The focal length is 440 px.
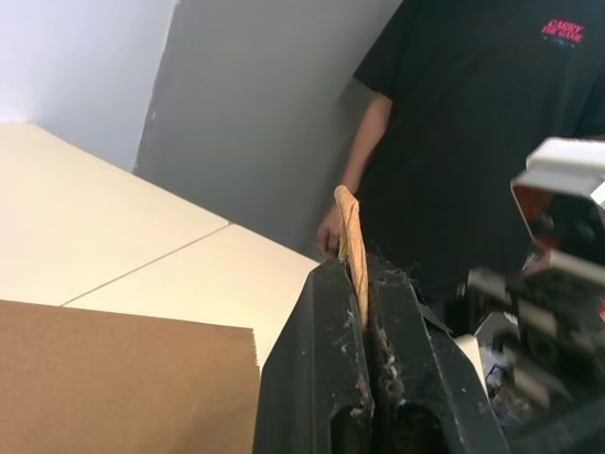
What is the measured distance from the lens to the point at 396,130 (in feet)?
2.796

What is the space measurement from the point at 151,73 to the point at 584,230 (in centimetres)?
91.1

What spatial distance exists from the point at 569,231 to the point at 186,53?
88.7cm

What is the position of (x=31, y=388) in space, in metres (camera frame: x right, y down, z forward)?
(-0.093, 0.055, 0.148)

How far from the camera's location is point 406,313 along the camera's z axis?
0.068 meters

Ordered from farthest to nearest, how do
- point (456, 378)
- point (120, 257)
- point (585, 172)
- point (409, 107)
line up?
point (409, 107), point (120, 257), point (585, 172), point (456, 378)

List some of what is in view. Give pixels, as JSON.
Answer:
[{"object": "black T-shirt", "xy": [493, 112]}]

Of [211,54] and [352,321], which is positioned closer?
[352,321]

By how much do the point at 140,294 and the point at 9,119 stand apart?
468 millimetres

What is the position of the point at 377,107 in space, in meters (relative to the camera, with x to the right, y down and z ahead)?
(0.152, -0.243, 0.881)

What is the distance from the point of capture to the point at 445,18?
82.3 centimetres

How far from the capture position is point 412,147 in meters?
0.833

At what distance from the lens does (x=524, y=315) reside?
6.82 inches

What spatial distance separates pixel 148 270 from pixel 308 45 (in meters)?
0.617

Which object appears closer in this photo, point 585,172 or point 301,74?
point 585,172

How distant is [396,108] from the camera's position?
0.859 meters

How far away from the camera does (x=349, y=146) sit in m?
0.930

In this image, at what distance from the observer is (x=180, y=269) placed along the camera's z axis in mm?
479
